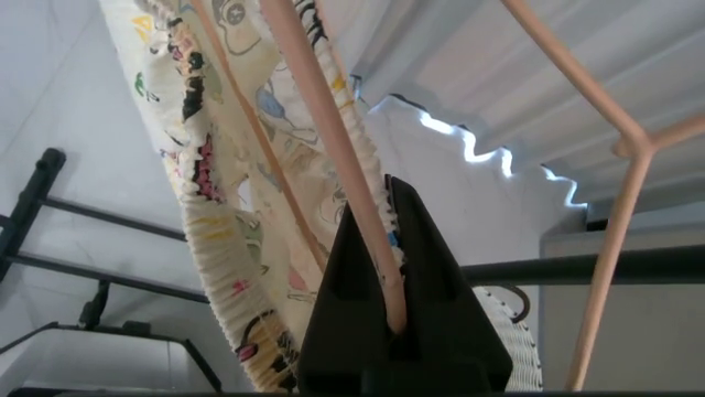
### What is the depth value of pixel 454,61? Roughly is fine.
1084 mm

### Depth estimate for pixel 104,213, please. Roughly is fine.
921 mm

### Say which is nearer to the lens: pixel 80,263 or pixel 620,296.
Pixel 80,263

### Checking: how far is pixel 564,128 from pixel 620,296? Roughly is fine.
575 mm

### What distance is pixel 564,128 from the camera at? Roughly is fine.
1199 mm

